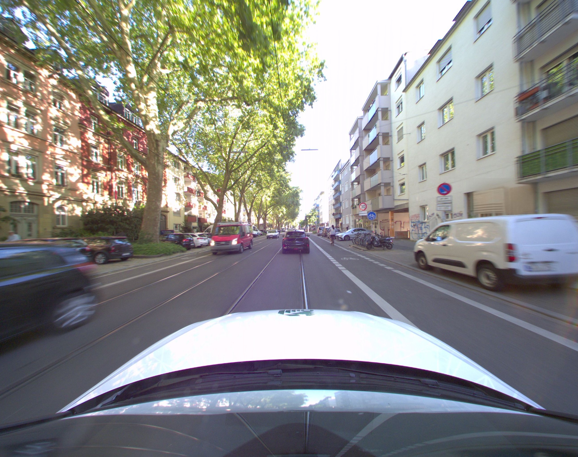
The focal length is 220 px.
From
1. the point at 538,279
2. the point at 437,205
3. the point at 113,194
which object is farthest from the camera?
the point at 113,194

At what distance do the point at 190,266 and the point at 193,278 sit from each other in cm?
273

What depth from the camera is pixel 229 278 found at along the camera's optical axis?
22.0ft

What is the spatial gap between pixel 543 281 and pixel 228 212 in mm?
67715

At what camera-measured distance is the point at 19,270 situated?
117 inches

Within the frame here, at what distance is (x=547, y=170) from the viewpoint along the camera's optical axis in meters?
8.66

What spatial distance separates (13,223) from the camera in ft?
47.5

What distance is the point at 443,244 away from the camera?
680cm

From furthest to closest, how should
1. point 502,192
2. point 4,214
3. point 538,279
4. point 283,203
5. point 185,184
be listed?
point 283,203 → point 185,184 → point 4,214 → point 502,192 → point 538,279

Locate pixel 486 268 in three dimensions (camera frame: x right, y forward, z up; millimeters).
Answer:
(4782, 5343, -1001)

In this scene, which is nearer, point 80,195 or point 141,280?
point 141,280

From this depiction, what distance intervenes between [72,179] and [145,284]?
2284 centimetres

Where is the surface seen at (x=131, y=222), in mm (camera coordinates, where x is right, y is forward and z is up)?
(-16748, 22475, 446)

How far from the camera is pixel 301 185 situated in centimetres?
7056

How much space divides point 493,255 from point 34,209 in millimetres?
28109

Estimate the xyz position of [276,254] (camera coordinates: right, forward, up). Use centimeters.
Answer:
(-97, 1281, -162)

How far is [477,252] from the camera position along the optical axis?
557 cm

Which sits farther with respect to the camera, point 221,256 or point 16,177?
point 16,177

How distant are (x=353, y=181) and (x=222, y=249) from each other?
92.5 ft

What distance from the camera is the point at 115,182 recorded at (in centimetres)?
2204

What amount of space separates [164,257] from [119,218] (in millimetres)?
12401

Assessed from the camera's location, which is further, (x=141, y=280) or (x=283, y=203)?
(x=283, y=203)

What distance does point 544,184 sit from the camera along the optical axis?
9.42 m
